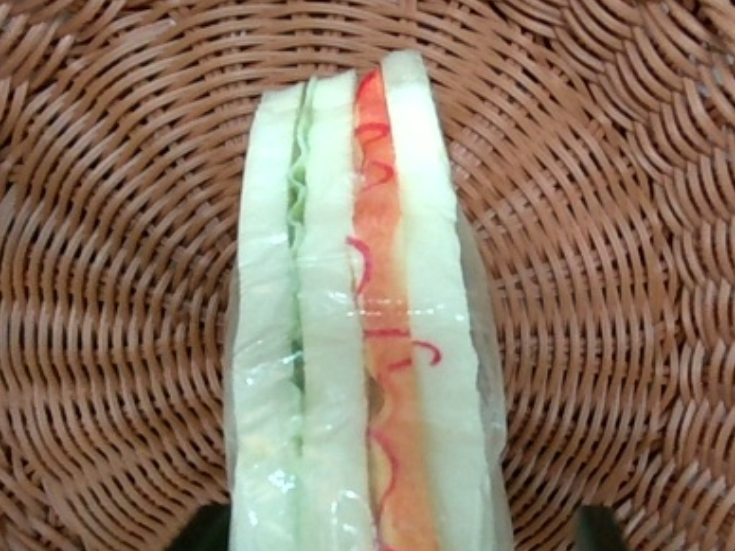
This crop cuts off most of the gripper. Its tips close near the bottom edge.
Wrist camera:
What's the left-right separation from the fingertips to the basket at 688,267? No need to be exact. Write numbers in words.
Right three inches
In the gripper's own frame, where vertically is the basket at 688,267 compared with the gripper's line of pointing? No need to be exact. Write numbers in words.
Up two inches
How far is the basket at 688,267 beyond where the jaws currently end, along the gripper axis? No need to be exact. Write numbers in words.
Three inches
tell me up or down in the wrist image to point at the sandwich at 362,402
Up
